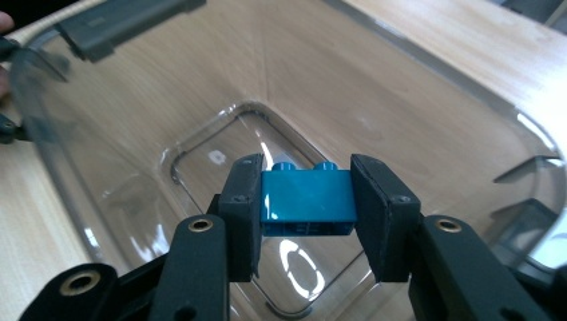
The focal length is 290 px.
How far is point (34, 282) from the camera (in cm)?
22.1
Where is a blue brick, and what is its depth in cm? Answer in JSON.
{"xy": [308, 202], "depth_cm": 9.8}
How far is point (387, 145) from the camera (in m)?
0.263
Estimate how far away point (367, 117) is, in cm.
27.8
